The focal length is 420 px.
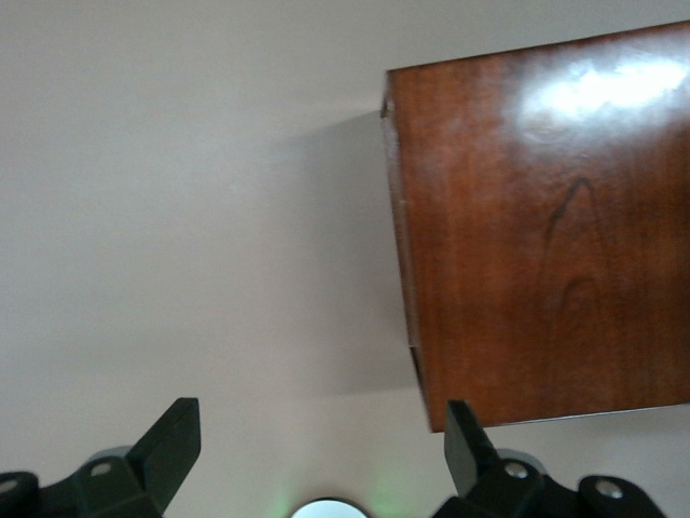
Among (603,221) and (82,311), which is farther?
(82,311)

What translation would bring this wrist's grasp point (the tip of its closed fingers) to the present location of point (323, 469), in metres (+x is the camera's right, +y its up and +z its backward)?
(-0.029, -0.269, -0.504)

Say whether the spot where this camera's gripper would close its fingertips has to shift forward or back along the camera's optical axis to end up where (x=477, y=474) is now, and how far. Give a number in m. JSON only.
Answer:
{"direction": "back", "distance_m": 0.050}

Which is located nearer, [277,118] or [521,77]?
[521,77]

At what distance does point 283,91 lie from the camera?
559 millimetres

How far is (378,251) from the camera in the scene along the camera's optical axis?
0.59 m

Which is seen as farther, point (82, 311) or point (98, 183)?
point (82, 311)

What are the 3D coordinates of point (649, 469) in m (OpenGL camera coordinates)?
(0.463, -0.317, -0.638)

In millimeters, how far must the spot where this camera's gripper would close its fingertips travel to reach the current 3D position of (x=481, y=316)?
262

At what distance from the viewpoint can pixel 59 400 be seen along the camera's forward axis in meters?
0.67

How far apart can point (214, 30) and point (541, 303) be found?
1.716ft

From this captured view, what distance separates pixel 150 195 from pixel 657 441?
0.84m

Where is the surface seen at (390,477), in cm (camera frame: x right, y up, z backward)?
(6.8, -34.1, -66.4)

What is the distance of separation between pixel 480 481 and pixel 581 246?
1.079 ft

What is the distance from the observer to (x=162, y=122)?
57.6 centimetres

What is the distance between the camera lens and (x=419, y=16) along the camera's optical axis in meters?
0.53

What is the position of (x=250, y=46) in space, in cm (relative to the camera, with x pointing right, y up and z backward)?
(-13.0, 28.7, -55.1)

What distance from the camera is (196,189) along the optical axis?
0.59 m

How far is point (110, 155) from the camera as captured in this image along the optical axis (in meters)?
0.59

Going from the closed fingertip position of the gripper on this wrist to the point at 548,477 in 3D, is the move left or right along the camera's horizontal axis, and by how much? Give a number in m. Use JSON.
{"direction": "right", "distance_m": 0.061}

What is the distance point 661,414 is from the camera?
620 millimetres

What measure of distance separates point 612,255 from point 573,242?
0.04 metres

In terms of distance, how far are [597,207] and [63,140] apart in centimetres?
67.5

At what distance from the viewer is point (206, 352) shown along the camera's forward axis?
63.9 cm

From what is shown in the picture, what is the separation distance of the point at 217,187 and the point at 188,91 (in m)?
0.13

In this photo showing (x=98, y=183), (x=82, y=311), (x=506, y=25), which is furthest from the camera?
(x=82, y=311)

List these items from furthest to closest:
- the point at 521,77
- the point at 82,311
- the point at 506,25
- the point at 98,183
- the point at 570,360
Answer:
the point at 82,311
the point at 98,183
the point at 506,25
the point at 570,360
the point at 521,77
